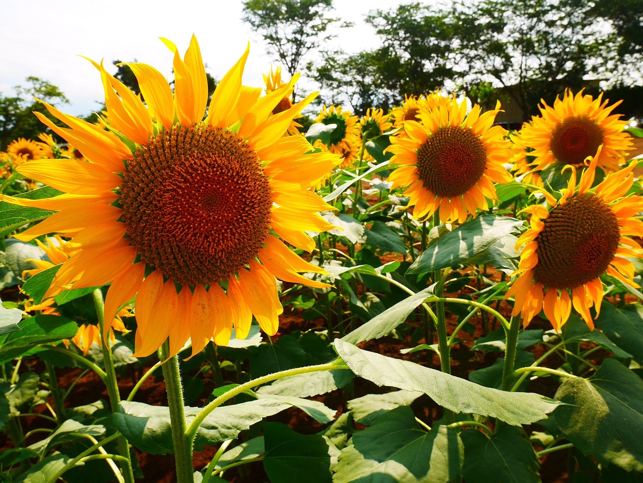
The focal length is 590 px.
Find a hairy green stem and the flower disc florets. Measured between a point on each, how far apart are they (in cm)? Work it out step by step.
Hairy green stem: pixel (250, 386), depth ≈ 49.0 cm
Flower disc florets: pixel (196, 204), depth ≈ 47.5 cm
Difference across the image ≈ 15.7 cm
Depth difference = 49.0 - 47.5 = 1.5 cm
Total distance = √(difference across the image² + depth difference²) = √(15.7² + 1.5²) = 15.8 cm
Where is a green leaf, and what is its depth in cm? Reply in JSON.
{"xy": [447, 387], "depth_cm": 44.4}
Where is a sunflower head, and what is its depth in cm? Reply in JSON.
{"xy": [185, 204], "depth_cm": 47.1}
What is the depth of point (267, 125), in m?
0.52
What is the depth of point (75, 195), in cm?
43.9
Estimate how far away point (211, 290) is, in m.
0.51
